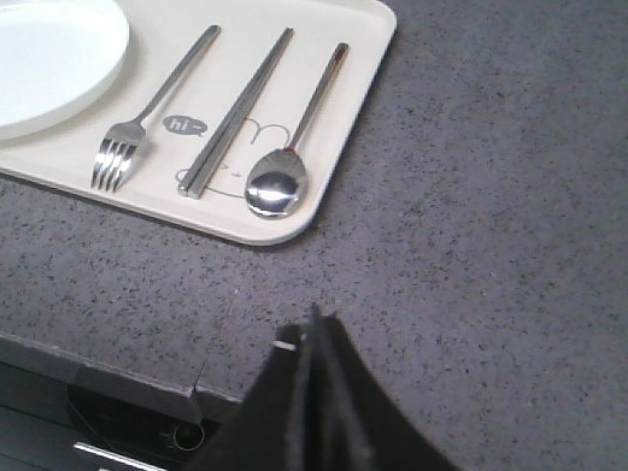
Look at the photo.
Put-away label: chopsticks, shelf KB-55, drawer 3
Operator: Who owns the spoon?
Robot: I can't tell who owns it from a photo.
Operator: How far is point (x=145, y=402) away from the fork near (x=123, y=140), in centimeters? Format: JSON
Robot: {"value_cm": 16.5}
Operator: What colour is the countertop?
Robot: Dark speckled grey
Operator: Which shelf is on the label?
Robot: Shelf KB-55
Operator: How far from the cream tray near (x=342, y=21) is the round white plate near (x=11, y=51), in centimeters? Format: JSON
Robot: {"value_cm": 26.3}
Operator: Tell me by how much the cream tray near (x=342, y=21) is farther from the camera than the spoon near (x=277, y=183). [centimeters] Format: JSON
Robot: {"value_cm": 12.3}
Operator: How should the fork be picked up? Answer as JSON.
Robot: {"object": "fork", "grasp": "by the handle", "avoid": "the tines"}
